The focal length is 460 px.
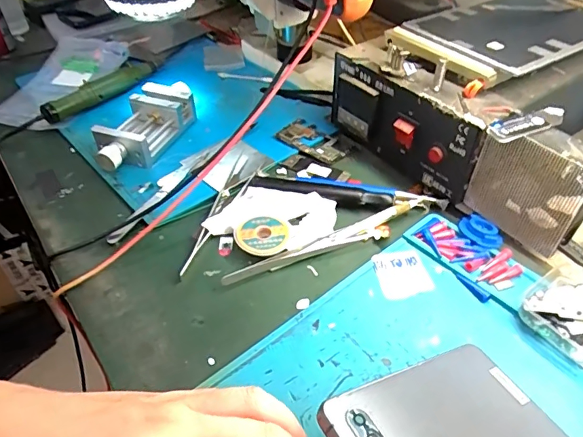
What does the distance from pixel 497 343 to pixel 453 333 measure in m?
0.027

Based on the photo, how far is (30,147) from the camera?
1.546 feet

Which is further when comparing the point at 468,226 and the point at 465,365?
the point at 468,226

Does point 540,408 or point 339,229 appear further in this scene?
point 339,229

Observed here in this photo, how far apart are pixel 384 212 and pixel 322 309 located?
104 mm

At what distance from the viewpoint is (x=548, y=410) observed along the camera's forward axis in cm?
26.0

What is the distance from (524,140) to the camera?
0.316 metres

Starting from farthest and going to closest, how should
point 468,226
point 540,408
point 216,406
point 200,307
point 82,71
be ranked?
point 82,71
point 468,226
point 200,307
point 540,408
point 216,406

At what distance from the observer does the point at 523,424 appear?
0.245m

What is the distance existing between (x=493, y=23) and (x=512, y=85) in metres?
0.082

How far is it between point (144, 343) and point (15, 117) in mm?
341

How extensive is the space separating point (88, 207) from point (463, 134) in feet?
1.053

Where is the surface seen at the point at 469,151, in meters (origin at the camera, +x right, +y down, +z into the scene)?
(0.137, -0.051, 0.351)

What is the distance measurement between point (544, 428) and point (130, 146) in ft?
1.276

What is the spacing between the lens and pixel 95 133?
43.5cm

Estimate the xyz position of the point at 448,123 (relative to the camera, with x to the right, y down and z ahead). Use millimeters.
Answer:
(120, -72, 351)

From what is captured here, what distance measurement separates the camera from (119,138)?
0.433 meters

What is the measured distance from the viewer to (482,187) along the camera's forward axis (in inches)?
14.43

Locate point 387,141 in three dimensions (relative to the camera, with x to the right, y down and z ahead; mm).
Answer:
(88, -71, 421)

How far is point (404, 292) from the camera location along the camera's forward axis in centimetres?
32.9

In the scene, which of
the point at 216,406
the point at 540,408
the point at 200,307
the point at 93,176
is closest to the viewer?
the point at 216,406

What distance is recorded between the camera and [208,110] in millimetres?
516

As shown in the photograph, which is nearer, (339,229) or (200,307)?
(200,307)
